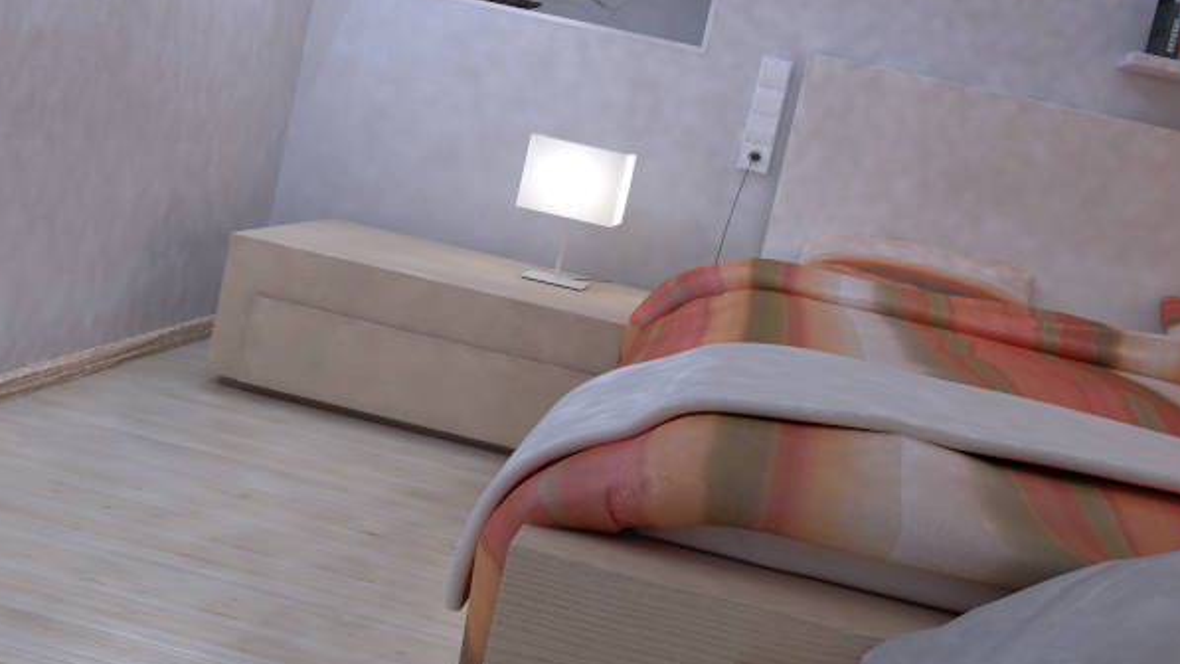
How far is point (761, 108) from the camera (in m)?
4.419
